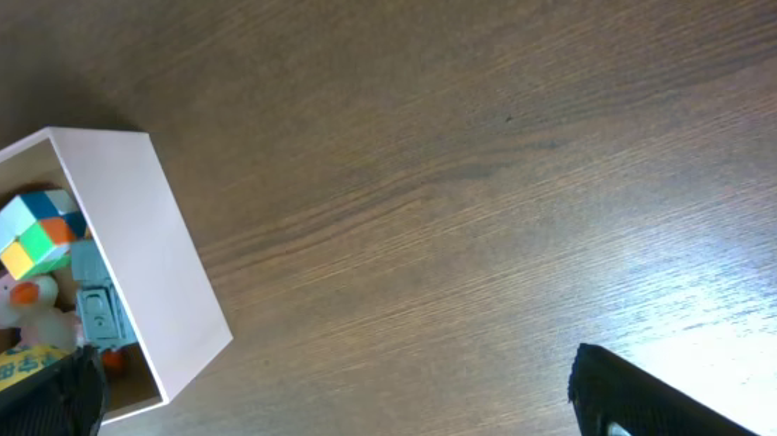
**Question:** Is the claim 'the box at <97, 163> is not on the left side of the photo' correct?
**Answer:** No

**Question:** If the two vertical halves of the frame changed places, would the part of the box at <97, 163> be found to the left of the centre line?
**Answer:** No

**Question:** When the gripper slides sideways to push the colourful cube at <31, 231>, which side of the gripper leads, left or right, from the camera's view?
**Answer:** Left

